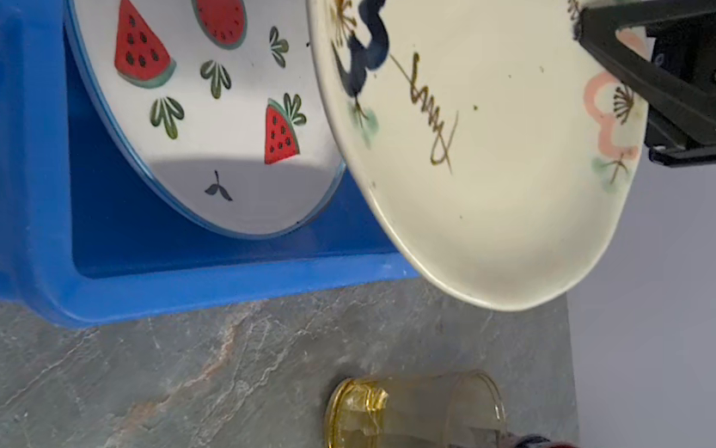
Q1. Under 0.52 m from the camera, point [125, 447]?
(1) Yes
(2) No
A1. (1)

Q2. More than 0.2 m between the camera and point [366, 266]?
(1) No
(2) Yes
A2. (2)

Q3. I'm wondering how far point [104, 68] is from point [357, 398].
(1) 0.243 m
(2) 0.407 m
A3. (1)

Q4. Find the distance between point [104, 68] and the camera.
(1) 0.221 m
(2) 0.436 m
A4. (1)

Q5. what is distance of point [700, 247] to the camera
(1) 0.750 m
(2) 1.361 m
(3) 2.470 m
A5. (1)

